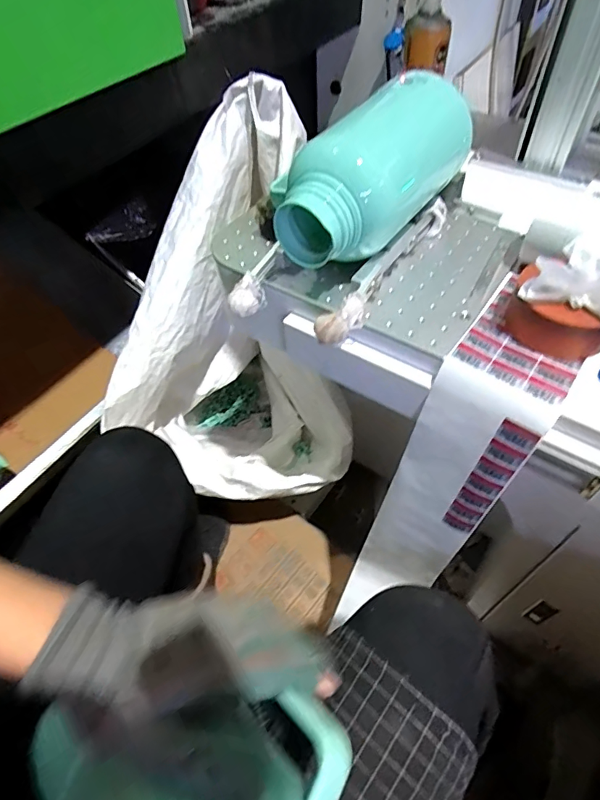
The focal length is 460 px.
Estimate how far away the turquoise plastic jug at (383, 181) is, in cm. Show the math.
Edge pixels: (284, 253), (454, 87)
Real span: about 25.3 cm
Apparent span = sqrt((454 - 284)^2 + (253 - 87)^2) = 238 px
Depth = focal length * real span / apparent span = 460 * 25.3 / 238 = 48.9 cm
